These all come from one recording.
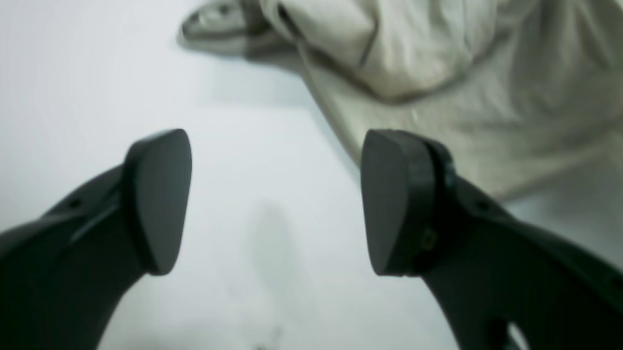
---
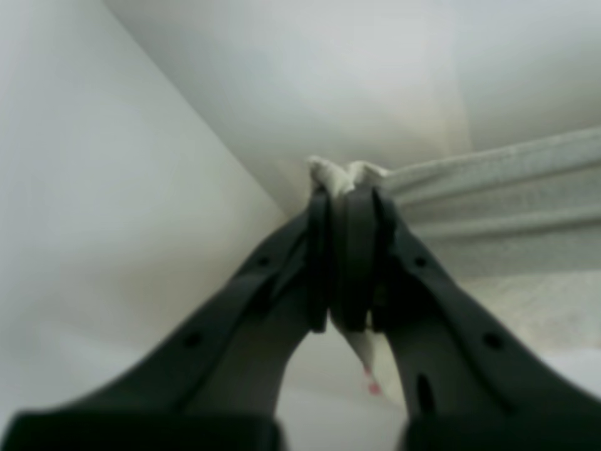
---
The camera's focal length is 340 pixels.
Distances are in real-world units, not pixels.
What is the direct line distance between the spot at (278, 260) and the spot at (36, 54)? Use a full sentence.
Between the spot at (278, 260) and the spot at (36, 54), the distance is 49.7cm.
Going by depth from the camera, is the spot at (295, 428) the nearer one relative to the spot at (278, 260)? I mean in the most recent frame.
no
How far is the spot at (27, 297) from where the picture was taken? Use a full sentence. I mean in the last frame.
The distance from the camera to the spot at (27, 297) comes out to 39.6cm.
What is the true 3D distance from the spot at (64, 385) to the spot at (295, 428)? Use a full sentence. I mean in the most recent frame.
The Euclidean distance from the spot at (64, 385) to the spot at (295, 428) measures 30.5cm.
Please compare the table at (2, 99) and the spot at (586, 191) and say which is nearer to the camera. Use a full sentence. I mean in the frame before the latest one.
Between the table at (2, 99) and the spot at (586, 191), the one closer to the camera is the spot at (586, 191).
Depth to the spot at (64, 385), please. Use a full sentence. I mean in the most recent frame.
Seen from the camera, the spot at (64, 385) lies at a depth of 41.1cm.
